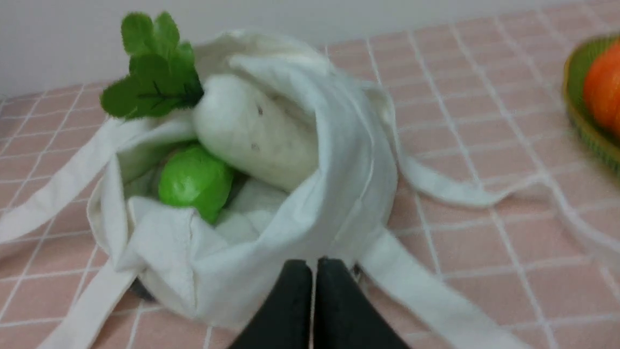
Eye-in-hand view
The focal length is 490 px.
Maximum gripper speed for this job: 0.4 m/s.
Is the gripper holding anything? No, the gripper is not holding anything.
depth check: the spot at 297,46 vs the spot at 114,90, which is farther spot at 297,46
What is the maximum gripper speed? 0.4 m/s
Need depth of the spot at 411,205 from the camera. Measure in cm. Number only. 35.5
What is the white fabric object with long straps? Bag
Give the depth of the spot at 143,66 relative to the camera. Measure in cm. Number only. 27.6
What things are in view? White cloth bag, white vegetable with green leaves, round green item, green bowl with an orange-red item, tiled surface, dark gripper
